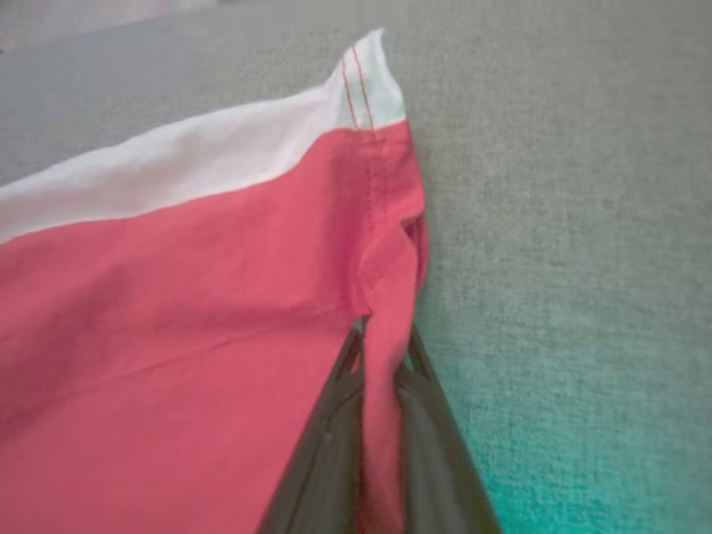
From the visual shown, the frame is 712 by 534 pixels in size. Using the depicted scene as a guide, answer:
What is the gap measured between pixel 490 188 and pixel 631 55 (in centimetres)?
8.4

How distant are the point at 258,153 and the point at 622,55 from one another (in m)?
0.143

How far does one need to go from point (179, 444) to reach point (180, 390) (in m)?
0.015

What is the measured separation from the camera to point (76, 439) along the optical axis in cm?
10.4

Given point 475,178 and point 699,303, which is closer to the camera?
point 699,303

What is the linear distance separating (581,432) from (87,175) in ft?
0.603

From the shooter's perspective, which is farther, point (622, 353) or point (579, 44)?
point (579, 44)

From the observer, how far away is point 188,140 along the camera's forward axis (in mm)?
139

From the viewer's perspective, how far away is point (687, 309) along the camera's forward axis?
0.299 ft

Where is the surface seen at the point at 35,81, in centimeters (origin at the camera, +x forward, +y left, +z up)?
(23.8, 20.0, 11.6)

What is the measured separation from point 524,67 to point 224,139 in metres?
0.118

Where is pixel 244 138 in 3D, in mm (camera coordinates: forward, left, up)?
(137, 40, 46)

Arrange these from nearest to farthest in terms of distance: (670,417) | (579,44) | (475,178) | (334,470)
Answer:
(334,470) → (670,417) → (475,178) → (579,44)

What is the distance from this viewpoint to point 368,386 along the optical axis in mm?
76

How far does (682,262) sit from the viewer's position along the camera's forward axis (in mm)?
97

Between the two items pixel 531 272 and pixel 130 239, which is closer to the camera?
pixel 531 272

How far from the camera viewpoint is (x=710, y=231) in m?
0.099

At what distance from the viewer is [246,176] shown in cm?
13.4

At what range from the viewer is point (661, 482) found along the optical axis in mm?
76

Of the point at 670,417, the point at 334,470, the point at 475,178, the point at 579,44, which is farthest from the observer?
the point at 579,44

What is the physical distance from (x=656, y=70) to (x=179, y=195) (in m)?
0.182

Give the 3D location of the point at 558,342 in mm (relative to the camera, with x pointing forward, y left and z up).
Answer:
(95, -55, -20)

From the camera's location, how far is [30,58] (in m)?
0.261
